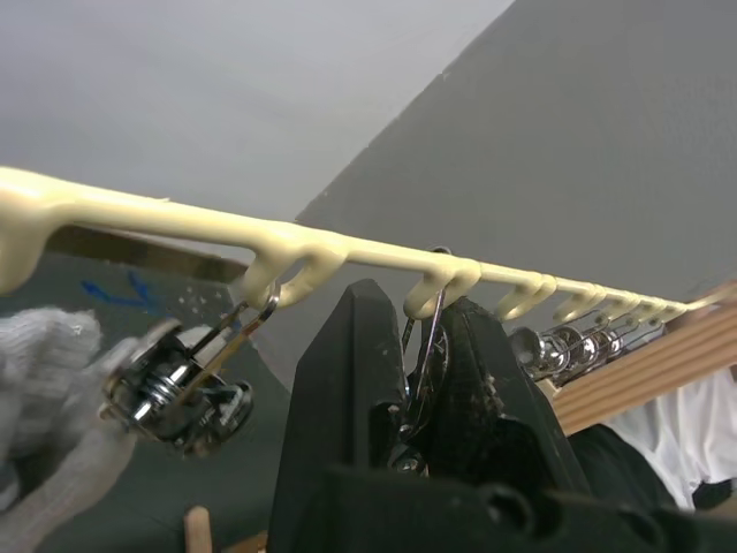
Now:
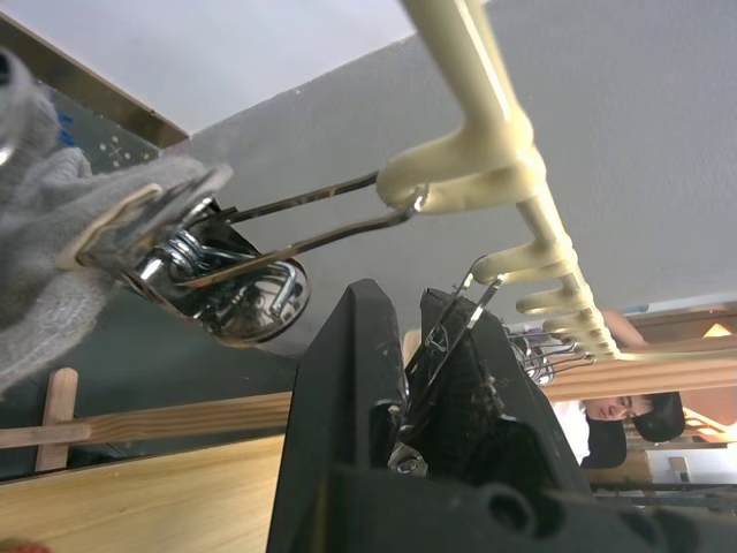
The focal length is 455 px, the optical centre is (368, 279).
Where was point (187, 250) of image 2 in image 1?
moved
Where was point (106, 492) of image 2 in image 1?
out of view
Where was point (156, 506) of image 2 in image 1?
out of view
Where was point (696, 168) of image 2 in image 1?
[721, 112]
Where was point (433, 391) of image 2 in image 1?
on the gripper
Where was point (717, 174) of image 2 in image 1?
out of view
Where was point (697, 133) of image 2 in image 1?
[705, 80]
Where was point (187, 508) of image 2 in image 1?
out of view
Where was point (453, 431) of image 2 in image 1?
on the gripper
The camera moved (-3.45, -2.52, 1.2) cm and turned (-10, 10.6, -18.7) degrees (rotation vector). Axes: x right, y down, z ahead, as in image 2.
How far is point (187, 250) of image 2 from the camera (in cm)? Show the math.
In image 1: it moved, so can't triangulate
Estimated depth ≈ 9.0 cm
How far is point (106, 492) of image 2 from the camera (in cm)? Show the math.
In image 1: out of view, so can't triangulate
Estimated depth ≈ 25.3 cm
